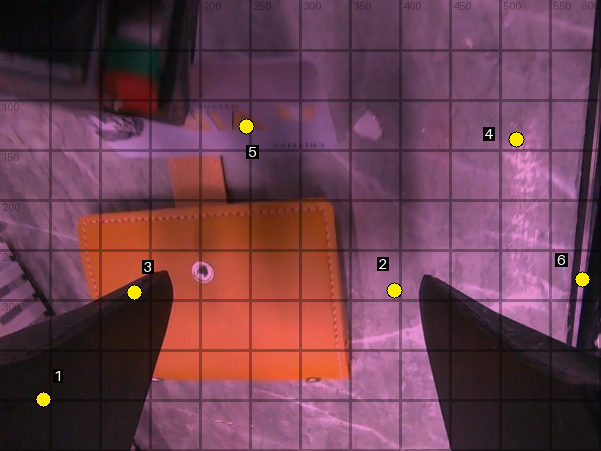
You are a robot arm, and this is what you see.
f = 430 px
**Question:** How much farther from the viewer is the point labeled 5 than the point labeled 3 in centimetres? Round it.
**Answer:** Just about 2 centimeters.

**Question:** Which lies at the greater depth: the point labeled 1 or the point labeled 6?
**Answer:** The point labeled 6 is deeper.

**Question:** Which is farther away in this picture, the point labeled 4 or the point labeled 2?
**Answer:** Farther: the point labeled 2

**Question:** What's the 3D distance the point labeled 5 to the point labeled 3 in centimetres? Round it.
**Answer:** Around 6 centimeters.

